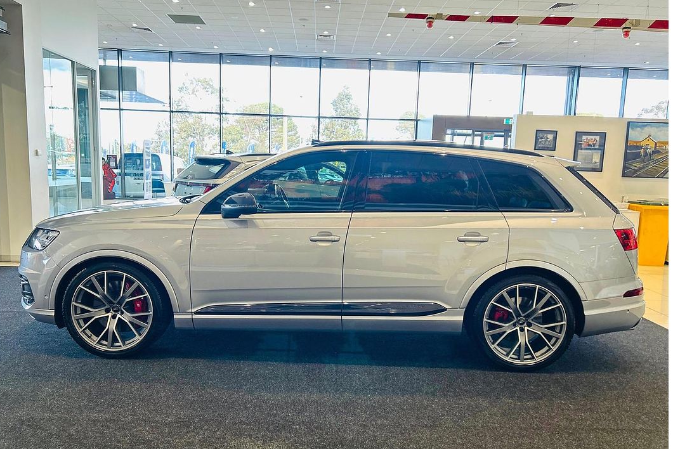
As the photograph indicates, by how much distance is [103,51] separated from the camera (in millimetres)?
16482

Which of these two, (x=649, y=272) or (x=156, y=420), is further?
(x=649, y=272)

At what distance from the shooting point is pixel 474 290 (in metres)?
3.25

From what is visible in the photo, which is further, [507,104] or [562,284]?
[507,104]

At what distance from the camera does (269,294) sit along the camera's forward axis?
325 cm

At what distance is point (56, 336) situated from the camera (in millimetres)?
3789

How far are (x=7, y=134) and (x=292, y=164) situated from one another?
5.03 meters

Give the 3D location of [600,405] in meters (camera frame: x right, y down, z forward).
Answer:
(1.56, 1.07, 2.92)

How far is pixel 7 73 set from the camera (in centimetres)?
628

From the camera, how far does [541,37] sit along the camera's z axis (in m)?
13.0

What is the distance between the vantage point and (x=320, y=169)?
137 inches

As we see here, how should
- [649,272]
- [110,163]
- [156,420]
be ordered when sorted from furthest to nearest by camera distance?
[110,163]
[649,272]
[156,420]

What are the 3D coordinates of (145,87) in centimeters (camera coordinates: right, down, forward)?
(-645, -463, 1656)

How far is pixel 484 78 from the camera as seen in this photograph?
676 inches

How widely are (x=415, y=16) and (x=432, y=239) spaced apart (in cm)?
882

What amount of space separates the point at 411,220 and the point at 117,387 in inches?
82.7

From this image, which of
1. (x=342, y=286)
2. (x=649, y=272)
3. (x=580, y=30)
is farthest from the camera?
(x=580, y=30)

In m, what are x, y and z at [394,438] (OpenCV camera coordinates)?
(0.29, 1.09, 2.50)

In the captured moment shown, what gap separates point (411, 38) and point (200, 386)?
40.7 ft

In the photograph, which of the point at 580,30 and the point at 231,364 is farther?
the point at 580,30

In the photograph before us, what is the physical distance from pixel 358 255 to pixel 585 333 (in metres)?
1.61

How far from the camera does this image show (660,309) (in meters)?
5.15

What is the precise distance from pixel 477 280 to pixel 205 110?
15.2 m
